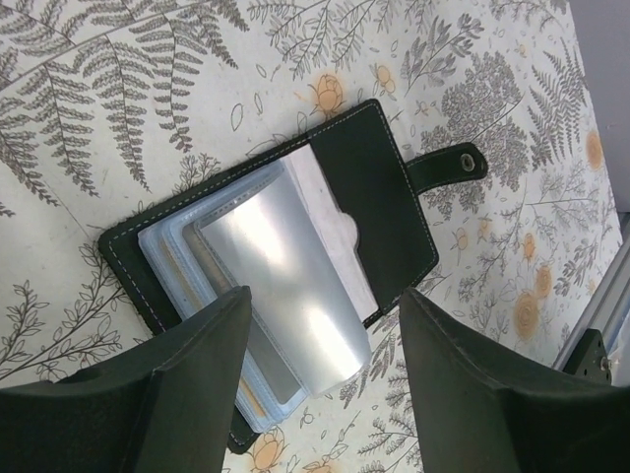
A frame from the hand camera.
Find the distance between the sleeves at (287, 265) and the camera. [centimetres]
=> 17.5 cm
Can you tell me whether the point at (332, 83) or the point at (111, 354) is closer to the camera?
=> The point at (111, 354)
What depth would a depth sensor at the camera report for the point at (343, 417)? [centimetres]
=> 21.5 cm
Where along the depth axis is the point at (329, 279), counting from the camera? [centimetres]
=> 18.8 cm
